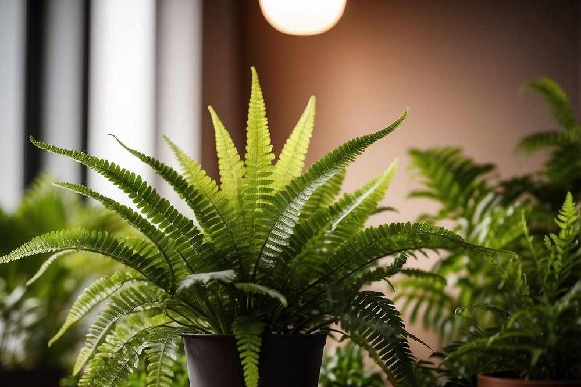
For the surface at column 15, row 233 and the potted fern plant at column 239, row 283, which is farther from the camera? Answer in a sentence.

I'd go with the surface at column 15, row 233.

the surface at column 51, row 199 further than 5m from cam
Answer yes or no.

no

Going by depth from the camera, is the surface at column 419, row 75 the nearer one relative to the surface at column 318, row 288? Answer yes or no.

no

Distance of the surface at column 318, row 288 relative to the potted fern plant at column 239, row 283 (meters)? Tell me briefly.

Roughly 0.12m.

